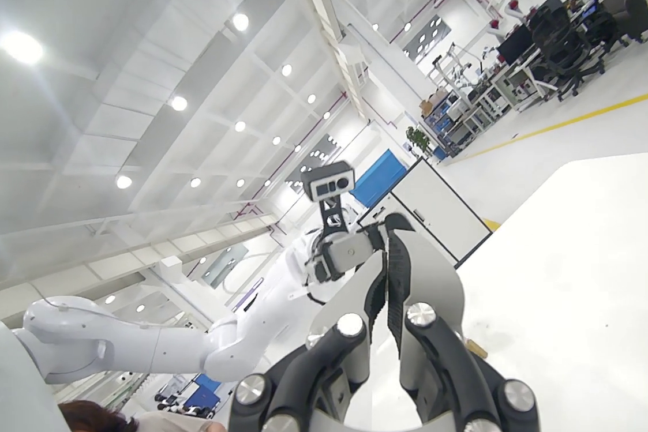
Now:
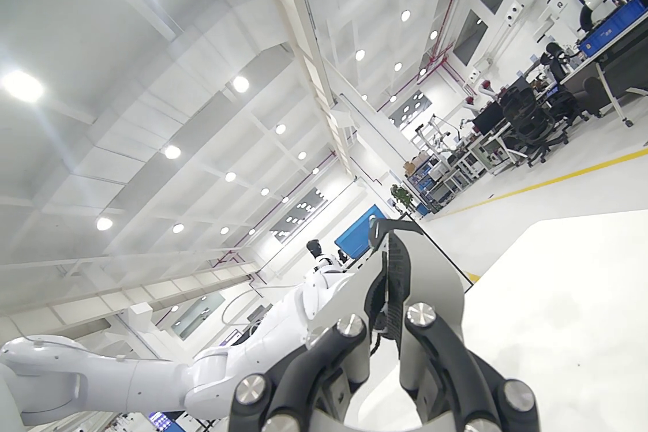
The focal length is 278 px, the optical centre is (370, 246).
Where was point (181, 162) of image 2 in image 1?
[189, 113]
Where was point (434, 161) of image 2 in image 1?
[453, 98]
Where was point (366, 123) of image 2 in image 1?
[378, 57]
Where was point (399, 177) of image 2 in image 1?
[414, 118]
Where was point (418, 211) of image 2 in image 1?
[435, 155]
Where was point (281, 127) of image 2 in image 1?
[287, 68]
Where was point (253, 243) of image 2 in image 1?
[269, 194]
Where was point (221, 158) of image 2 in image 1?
[228, 107]
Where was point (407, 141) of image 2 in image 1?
[424, 76]
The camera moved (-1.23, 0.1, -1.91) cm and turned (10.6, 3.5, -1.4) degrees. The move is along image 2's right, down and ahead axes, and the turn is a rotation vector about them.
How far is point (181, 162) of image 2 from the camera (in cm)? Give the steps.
In image 1: (189, 113)
Lens distortion: too large to triangulate
Depth ≈ 458.3 cm
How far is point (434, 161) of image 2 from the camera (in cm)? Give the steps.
In image 1: (453, 98)
Lens distortion: small
Corrected for the turn = (453, 98) rotated by (-10.6, -3.5, 1.4) degrees = (432, 162)
Disparity in x = 432 − 434 = -2 px, too small to triangulate
Depth ≈ 620.4 cm
